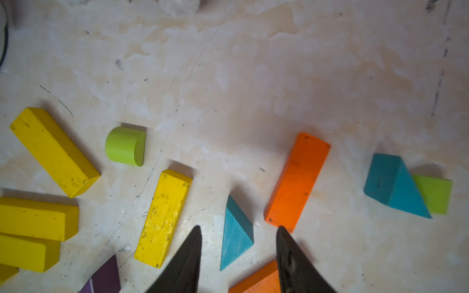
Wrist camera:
### The orange bar located at [262, 282]: how far in front of the fingers, along the direction the hand points?
2.8 centimetres

### The yellow bar located at [173, 187]: how far in front of the fingers, along the direction the hand points?
6.6 centimetres

### The orange rectangular painted block located at [308, 155]: how far in front of the fingers, along the direction the hand points?
7.7 centimetres

